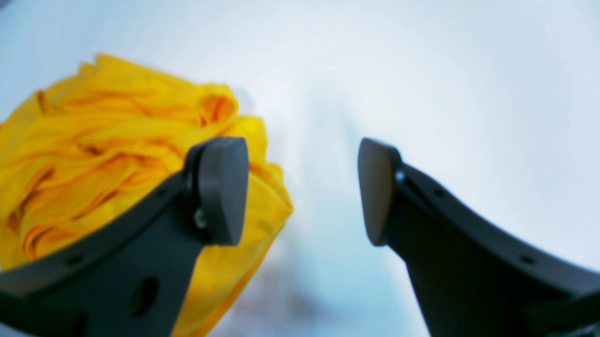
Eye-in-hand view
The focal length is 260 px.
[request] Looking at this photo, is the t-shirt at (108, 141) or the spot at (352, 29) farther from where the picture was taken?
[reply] I think the spot at (352, 29).
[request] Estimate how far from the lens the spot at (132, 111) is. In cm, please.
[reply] It's 22.5 centimetres away.
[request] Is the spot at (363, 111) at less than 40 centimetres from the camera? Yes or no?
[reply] Yes
